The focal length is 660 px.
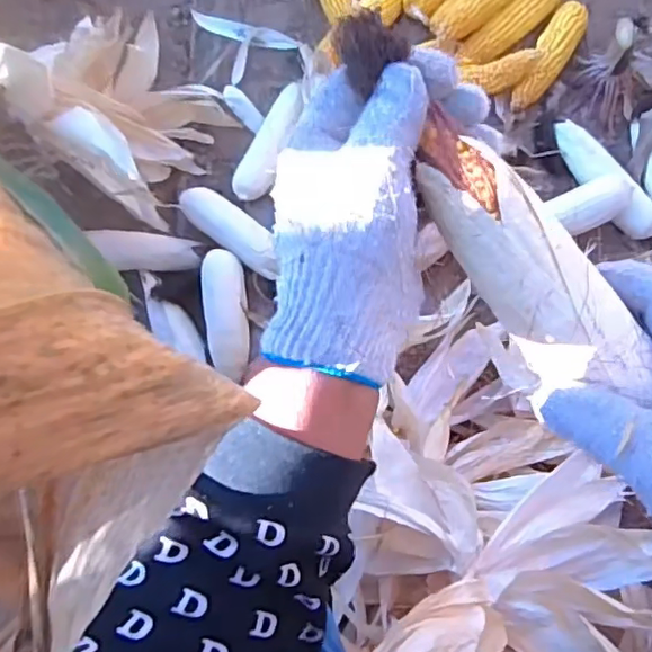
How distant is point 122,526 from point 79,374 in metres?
0.109

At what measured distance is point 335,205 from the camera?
0.297m

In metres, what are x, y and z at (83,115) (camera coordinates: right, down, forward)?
(-0.267, -0.244, 0.862)

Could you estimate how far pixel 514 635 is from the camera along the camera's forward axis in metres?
0.572

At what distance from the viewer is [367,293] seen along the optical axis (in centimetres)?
29.6

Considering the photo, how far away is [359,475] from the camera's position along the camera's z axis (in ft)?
1.104

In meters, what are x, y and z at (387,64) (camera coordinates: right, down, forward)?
(0.033, -0.119, 0.309)

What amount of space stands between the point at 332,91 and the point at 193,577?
0.228 metres

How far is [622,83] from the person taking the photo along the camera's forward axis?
88.4 centimetres

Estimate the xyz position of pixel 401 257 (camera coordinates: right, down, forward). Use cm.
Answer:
(3.7, -3.0, 29.8)

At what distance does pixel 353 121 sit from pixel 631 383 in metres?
0.178

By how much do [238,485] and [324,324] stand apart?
0.082m

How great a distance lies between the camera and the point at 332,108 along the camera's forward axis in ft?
1.040

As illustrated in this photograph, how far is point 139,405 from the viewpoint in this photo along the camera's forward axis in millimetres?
159

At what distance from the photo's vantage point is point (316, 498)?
0.309 metres

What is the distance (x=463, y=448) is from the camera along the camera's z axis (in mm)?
738
